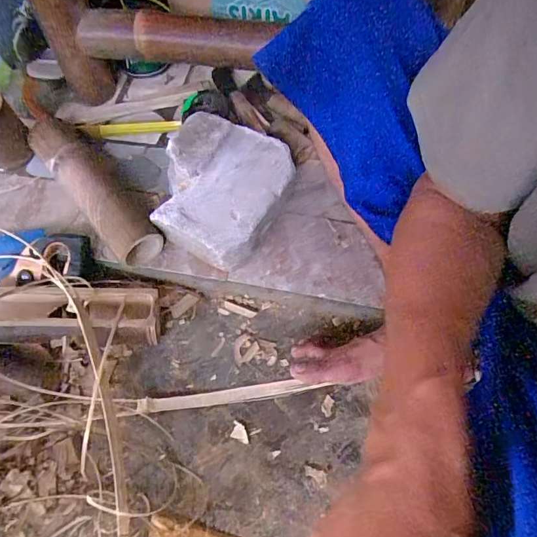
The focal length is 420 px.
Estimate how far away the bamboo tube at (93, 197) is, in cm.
67.4
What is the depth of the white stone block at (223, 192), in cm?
64.3
